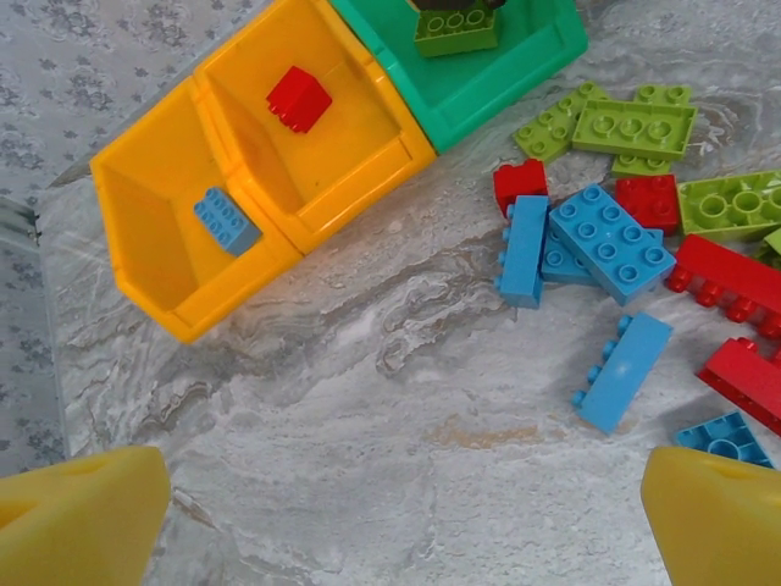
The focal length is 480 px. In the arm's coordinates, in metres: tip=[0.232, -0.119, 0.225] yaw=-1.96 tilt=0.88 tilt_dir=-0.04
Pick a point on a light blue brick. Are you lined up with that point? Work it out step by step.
Light blue brick: pixel (519, 286)
Going straight down, the gripper lands at: (543, 474)
Gap right in the picture ≈ 0.001 m
Gap up in the picture ≈ 0.104 m
Picture right, in the arm's axes = (cos(yaw), sin(yaw)) = (cos(-1.96), sin(-1.96)) = (-0.379, -0.925)
Picture up, in the arm's axes = (-sin(yaw), cos(yaw)) = (0.925, -0.379)
Move = gap right × picture right + gap up × picture up = 0.001 × (-0.379, -0.925) + 0.104 × (0.925, -0.379) = (0.096, -0.040) m
New position = tip + move = (0.232, -0.119) + (0.096, -0.040) = (0.328, -0.159) m
Distance to move = √(0.096² + (-0.040)²) = 0.104 m
Lined up (within 0.02 m)? 0.104 ≥ 0.02, so no
